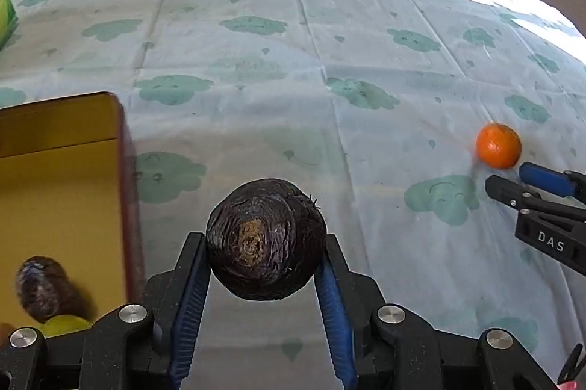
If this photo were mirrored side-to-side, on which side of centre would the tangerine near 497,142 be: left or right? Left.
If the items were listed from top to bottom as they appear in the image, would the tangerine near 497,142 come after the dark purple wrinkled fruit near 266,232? No.
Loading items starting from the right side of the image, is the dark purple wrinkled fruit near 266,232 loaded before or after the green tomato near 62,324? Before.
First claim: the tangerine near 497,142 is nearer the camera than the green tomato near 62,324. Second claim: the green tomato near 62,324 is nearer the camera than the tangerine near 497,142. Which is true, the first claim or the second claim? The second claim.
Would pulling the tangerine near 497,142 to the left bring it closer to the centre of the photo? Yes.
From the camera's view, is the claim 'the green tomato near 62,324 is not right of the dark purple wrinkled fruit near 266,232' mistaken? No.
